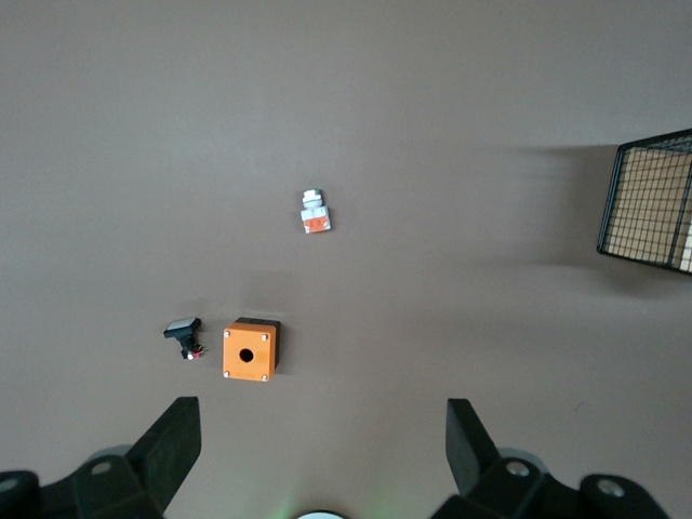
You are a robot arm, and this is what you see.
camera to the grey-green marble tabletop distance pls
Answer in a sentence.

I can't answer that: there isn't a grey-green marble tabletop in the photo.

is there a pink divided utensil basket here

no

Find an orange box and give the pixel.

<251, 350>

